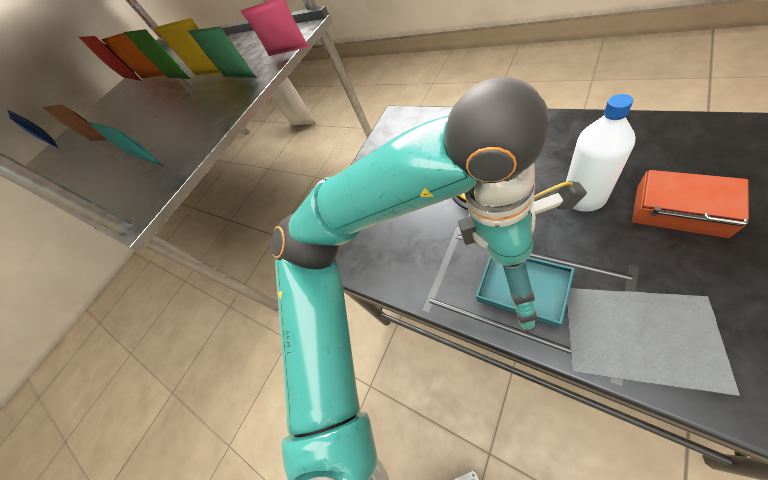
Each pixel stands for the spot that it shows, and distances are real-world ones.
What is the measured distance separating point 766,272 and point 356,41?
3.32 metres

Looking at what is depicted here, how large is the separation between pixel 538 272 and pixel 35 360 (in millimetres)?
3440

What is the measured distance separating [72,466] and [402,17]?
3.87 metres

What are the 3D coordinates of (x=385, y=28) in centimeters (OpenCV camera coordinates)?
(1.4, -194.8, 271.4)

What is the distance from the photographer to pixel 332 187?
12.53 inches

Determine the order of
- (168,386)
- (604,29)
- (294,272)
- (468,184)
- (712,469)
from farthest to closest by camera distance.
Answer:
(604,29) > (168,386) > (712,469) > (294,272) > (468,184)

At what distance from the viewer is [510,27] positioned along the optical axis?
88.19 inches

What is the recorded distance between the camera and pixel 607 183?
592 mm

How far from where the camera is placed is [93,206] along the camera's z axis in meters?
0.96

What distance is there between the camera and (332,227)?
34.3 centimetres

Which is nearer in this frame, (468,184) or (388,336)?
(468,184)

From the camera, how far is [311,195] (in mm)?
346

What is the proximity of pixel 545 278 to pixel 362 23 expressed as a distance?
120.94 inches

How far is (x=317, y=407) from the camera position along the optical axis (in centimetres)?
33.5

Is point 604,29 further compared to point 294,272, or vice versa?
point 604,29

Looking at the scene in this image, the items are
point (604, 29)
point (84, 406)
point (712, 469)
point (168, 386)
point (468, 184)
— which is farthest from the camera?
point (604, 29)

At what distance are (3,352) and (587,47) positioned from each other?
4600 mm

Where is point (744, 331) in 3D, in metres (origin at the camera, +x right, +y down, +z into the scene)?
(0.600, 0.152, 0.491)

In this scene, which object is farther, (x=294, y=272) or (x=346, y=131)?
(x=346, y=131)

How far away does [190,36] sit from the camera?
136.7 cm

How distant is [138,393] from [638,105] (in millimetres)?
3412

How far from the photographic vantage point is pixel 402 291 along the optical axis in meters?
0.72

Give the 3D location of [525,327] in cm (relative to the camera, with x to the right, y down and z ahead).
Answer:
(17.2, 10.7, 35.9)
